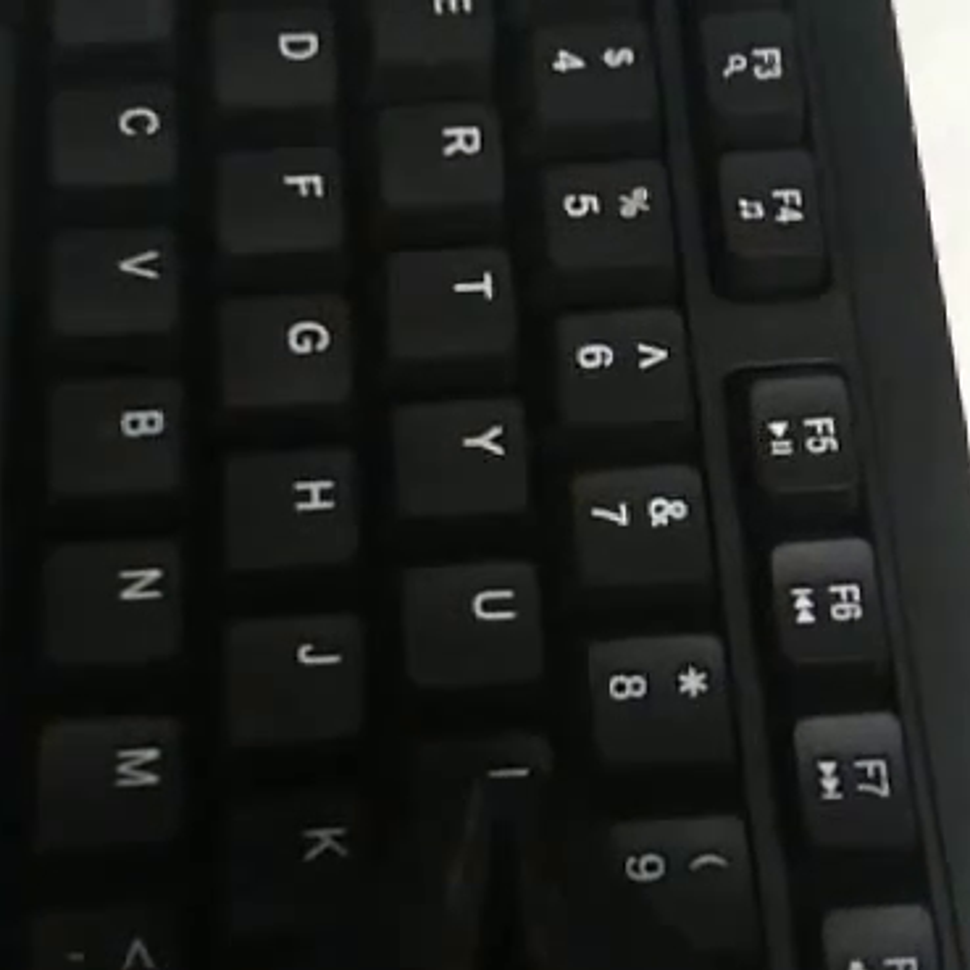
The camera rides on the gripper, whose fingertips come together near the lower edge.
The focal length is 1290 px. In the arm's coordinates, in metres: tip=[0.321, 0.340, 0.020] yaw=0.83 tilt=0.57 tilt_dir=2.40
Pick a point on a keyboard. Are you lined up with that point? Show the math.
Keyboard: pixel (253, 419)
Where the gripper would land: (493, 938)
Offset right in the image ≈ -0.028 m
Offset up in the image ≈ 0.054 m
Image right, in the arm's axes = (cos(yaw), sin(yaw)) = (cos(0.83), sin(0.83)) = (0.675, 0.738)
Image up, in the arm's axes = (-sin(yaw), cos(yaw)) = (-0.738, 0.675)
Move = offset right · image right + offset up · image up = -0.028 · (0.675, 0.738) + 0.054 · (-0.738, 0.675) = (-0.059, 0.016) m
Goal = tip + move = (0.321, 0.340) + (-0.059, 0.016) = (0.262, 0.356) m
Length of the move = √((-0.059)² + 0.016²) = 0.061 m
Lined up (within 0.02 m)? 0.061 ≥ 0.02, so no
